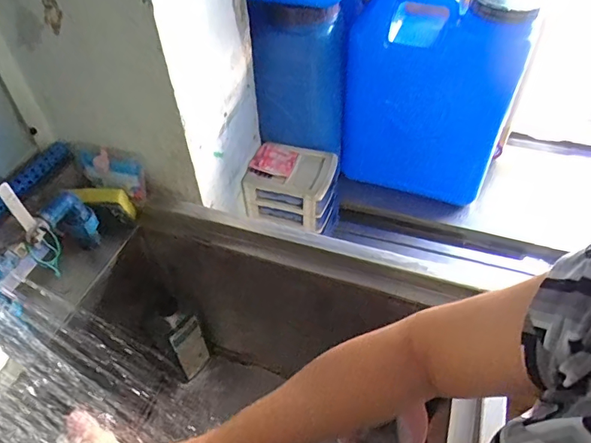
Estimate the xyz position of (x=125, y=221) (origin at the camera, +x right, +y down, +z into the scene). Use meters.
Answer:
(-0.277, 0.000, 0.733)

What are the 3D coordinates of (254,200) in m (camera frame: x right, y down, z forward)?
(-0.085, -0.043, 0.945)

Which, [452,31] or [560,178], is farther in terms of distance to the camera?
[560,178]

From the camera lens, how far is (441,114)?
1.063 m

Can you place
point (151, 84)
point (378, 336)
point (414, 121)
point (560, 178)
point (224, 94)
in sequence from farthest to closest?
point (560, 178)
point (414, 121)
point (224, 94)
point (151, 84)
point (378, 336)

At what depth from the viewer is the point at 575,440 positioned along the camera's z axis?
0.242 metres

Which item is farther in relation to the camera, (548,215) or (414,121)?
(548,215)

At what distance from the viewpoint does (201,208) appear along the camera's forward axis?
2.401 ft

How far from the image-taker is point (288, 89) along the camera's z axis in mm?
954

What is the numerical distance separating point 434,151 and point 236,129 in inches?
22.57

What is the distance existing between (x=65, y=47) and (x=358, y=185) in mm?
704

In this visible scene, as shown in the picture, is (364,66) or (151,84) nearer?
(151,84)

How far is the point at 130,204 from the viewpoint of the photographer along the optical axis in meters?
0.714

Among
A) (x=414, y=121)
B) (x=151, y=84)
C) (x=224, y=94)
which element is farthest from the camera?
(x=414, y=121)

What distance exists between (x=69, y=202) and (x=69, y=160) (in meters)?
0.127

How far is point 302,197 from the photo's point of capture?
90.1cm

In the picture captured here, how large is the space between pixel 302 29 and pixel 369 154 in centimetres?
39.3

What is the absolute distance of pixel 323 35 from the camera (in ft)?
2.870

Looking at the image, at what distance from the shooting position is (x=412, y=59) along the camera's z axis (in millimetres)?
908

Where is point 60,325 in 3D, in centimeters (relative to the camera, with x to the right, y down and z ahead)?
(-33.5, 14.8, 64.2)

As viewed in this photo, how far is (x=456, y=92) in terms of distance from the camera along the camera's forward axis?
3.274ft

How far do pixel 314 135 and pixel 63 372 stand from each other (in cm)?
70.8

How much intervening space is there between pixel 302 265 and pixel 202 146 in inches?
9.76
